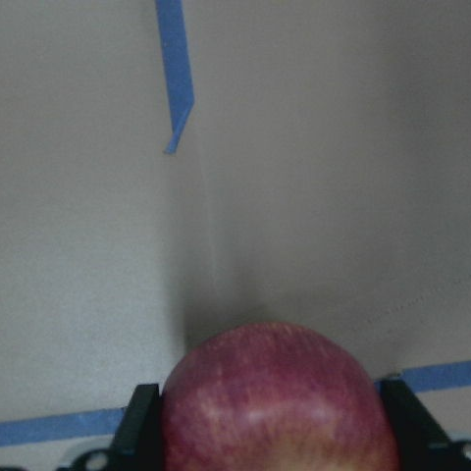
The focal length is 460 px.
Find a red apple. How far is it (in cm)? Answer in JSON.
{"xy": [268, 396], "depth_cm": 13.2}
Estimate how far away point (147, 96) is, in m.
0.176
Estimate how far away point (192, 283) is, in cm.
17.8
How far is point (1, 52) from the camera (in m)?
0.177
